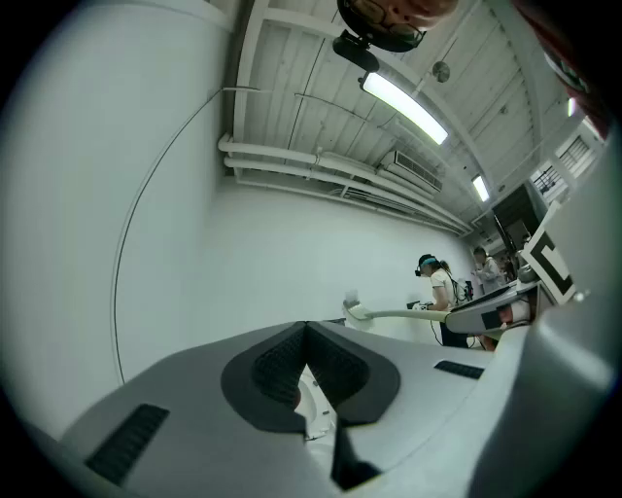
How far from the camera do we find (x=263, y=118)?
1.231 meters

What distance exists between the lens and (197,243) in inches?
42.24

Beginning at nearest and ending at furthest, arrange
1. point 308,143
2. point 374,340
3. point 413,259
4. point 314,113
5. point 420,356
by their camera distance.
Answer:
point 420,356, point 374,340, point 314,113, point 308,143, point 413,259

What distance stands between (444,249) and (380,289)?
229.3 centimetres

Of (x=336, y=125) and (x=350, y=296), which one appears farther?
(x=336, y=125)

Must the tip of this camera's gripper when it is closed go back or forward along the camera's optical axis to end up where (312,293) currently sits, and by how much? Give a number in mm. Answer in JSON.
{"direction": "forward", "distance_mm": 1133}

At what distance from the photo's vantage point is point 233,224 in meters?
1.335

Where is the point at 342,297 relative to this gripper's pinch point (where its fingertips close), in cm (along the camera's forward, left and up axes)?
(119.5, -30.4, -39.9)

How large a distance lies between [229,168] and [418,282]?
292.3 cm

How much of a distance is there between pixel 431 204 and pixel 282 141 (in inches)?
99.55

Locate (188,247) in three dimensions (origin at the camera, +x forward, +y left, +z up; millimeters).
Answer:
(902, 888, 7)

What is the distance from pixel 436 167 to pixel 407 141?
829 millimetres

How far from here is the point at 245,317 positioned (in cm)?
99.4

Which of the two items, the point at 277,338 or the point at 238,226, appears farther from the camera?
the point at 238,226

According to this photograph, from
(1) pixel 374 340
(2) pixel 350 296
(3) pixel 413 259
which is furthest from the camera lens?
(3) pixel 413 259

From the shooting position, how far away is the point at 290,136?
4.803ft

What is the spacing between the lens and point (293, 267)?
4.287 feet

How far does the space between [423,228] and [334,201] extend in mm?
1994

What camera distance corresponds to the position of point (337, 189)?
1936 millimetres

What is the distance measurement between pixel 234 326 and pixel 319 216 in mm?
1403

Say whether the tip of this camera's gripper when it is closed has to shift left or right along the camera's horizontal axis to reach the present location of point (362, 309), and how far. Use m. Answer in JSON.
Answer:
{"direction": "right", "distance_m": 0.125}

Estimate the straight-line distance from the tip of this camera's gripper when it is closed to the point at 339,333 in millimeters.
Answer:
27

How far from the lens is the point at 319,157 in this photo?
136.9cm

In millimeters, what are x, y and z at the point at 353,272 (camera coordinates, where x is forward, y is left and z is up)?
(1469, -458, -252)

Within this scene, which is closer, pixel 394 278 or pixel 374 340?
pixel 374 340

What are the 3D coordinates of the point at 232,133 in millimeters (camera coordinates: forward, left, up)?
(1229, 814, 1229)

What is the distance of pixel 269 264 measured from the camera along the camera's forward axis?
1258 millimetres
